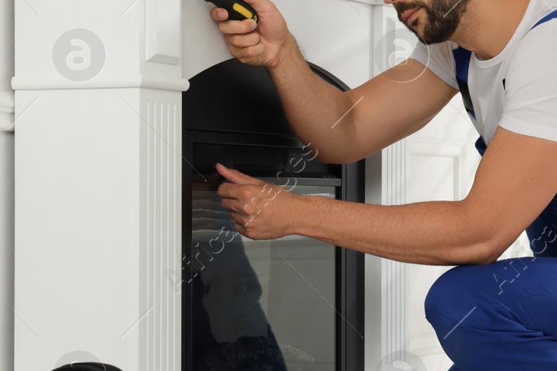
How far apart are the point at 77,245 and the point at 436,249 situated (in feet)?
1.92

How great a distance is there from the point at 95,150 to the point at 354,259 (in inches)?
30.0

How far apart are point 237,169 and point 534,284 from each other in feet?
1.87

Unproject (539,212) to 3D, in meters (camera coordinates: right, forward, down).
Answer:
(0.43, 2.01, 0.05)

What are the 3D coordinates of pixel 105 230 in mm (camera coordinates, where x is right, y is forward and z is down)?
(-270, 1883, 70)

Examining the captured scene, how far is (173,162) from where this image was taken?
6.37ft

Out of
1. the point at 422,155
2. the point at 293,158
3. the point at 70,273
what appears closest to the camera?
the point at 70,273

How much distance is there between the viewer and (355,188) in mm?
2519

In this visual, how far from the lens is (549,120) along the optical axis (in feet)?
6.48

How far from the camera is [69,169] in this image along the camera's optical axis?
1.91 meters

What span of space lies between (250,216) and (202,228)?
0.14m

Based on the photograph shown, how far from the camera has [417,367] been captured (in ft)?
8.48

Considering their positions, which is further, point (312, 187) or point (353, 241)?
point (312, 187)

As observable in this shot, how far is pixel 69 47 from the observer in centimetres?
192

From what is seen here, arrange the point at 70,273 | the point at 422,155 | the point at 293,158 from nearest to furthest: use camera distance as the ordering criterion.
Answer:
the point at 70,273 → the point at 293,158 → the point at 422,155

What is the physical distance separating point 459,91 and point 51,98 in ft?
2.83

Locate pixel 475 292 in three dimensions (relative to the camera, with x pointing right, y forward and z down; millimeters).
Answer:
(329, 2031, 179)

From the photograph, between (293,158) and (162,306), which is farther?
(293,158)

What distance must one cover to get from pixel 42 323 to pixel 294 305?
1.96ft

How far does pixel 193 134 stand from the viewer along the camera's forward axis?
2080 mm

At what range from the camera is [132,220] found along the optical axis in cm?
186

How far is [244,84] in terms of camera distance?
222 cm

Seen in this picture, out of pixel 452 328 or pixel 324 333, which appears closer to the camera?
pixel 452 328
